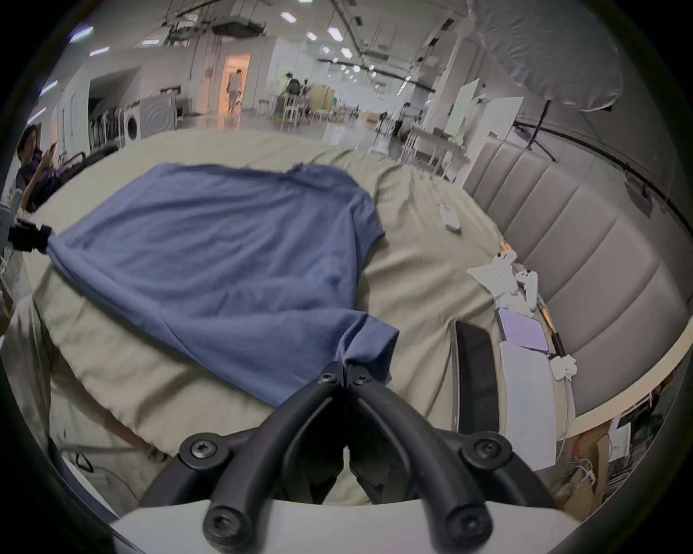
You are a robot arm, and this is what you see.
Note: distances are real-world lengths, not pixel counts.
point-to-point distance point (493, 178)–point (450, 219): 460 mm
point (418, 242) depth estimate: 385 mm
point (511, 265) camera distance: 392 mm
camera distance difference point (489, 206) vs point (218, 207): 380 mm
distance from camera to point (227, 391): 142 mm
